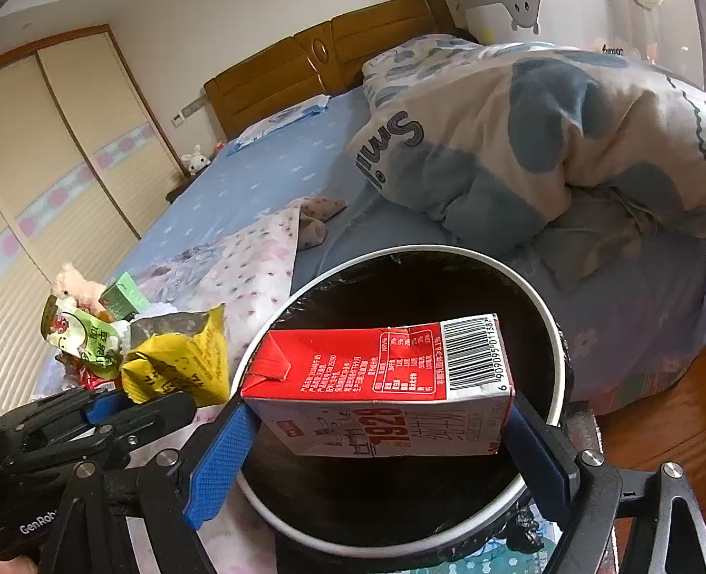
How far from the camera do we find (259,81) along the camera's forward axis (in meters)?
1.864

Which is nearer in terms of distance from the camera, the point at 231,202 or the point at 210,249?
the point at 210,249

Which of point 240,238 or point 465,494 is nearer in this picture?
point 465,494

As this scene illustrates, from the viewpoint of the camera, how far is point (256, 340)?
0.739 feet

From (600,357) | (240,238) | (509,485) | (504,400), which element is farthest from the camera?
(240,238)

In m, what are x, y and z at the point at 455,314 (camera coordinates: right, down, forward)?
(0.073, 0.020, 0.226)

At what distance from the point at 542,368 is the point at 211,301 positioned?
0.326 meters

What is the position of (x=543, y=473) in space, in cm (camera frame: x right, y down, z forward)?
(4.9, 4.9, 6.4)

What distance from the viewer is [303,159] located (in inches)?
37.43

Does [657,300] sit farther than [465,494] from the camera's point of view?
Yes

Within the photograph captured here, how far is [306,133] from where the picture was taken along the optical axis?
128.0 centimetres

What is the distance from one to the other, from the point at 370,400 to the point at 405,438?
0.025 metres

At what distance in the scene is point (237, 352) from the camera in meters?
0.258

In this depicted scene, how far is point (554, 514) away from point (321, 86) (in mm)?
2312

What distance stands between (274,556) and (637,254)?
463 millimetres

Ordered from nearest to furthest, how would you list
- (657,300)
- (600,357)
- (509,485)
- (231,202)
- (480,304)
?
1. (509,485)
2. (480,304)
3. (657,300)
4. (600,357)
5. (231,202)

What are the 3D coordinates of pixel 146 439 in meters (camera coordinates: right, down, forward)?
(-0.091, 0.064, 0.108)

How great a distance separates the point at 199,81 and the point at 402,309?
2.582m

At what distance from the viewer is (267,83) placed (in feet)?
6.139

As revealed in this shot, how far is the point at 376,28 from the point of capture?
1588mm

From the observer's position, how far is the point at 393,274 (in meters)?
0.239

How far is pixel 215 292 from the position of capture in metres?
0.355

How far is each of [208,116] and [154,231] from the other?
142.7 centimetres
